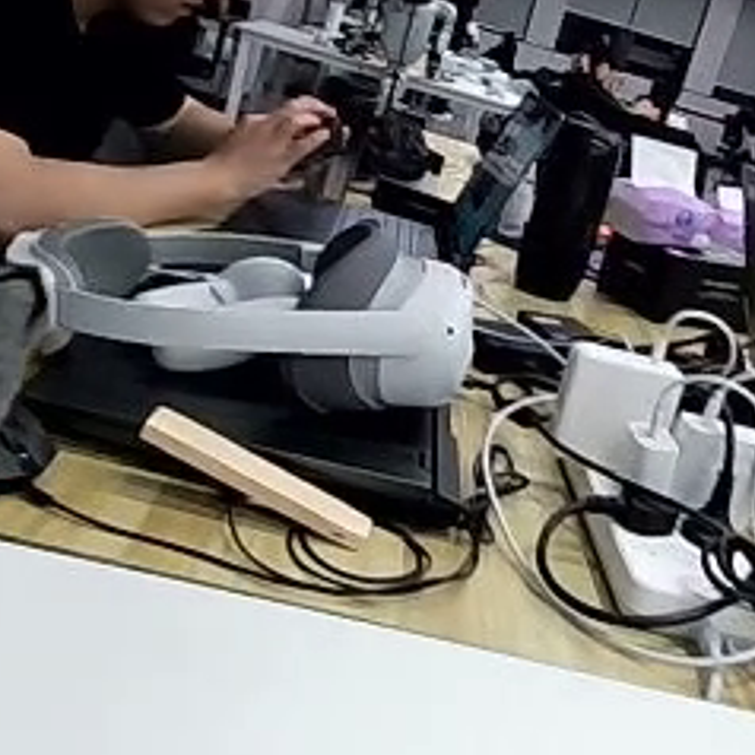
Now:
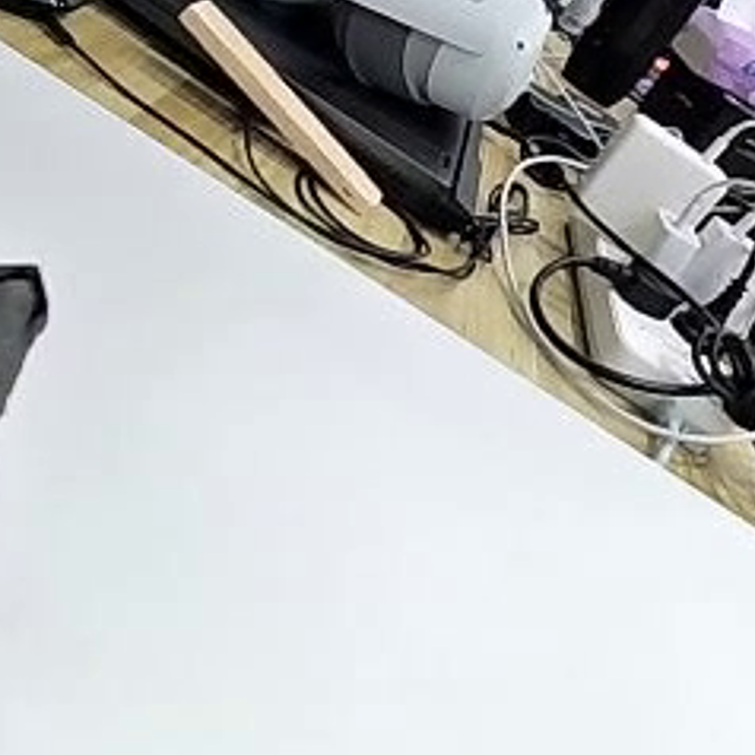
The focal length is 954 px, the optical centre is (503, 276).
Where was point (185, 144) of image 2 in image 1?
[173, 558]
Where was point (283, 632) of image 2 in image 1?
out of view
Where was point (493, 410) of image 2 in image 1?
[530, 720]
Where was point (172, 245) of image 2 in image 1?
[185, 686]
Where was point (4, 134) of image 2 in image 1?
[8, 642]
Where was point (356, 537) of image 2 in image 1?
out of view
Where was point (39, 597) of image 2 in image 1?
out of view
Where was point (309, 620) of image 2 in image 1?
out of view
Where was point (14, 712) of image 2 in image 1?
out of view
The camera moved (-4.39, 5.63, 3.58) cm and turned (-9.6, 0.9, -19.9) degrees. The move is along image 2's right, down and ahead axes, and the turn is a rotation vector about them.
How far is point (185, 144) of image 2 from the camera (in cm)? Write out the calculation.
Same point in image 1: (173, 558)
Lens distortion: small
Without the rotation = (173, 558) rotated by (9.6, -0.9, 19.9) degrees = (117, 268)
Disparity in y = 268 − 144 = 124 px
Pixels from centre = 268 − 276 = -8 px
Depth = (focal length × move down − pixels from centre × move ahead) / disparity = (954 × 5.63 − (-8) × 3.58) / 124 = (5371.02 − (-28.64)) / 124 = 5399.66 / 124 = 43.5 cm
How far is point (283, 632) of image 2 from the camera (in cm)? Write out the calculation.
Same point in image 1: out of view, so can't triangulate
Depth ≈ 25.4 cm
